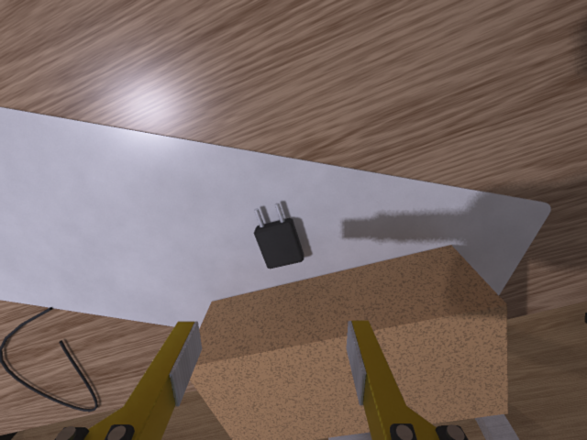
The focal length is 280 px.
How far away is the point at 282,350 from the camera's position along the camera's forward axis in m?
0.212

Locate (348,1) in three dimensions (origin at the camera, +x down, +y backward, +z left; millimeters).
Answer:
(-146, -186, -37)

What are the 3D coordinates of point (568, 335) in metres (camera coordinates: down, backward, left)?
(0.467, -1.127, -1.113)

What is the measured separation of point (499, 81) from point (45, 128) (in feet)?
1.165

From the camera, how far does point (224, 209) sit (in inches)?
9.93

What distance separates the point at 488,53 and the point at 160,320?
1.266 feet

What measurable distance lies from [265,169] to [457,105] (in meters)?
0.155

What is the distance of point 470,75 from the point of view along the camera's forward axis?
0.201m

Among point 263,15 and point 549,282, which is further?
point 549,282

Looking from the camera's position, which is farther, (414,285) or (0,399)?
(0,399)

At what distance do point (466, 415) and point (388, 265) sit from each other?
0.138m

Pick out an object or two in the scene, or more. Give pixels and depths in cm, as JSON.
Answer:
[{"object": "plug", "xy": [278, 240], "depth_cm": 24.7}, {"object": "box", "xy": [303, 362], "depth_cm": 21.6}]

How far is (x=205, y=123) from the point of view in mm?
223

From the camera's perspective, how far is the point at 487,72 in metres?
0.200

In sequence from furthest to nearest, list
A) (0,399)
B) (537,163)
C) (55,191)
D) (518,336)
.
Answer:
1. (518,336)
2. (0,399)
3. (55,191)
4. (537,163)

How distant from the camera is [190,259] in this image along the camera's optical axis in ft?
0.909

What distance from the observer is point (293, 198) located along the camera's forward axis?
24.5 centimetres

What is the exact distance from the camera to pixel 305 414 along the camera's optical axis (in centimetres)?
24.4
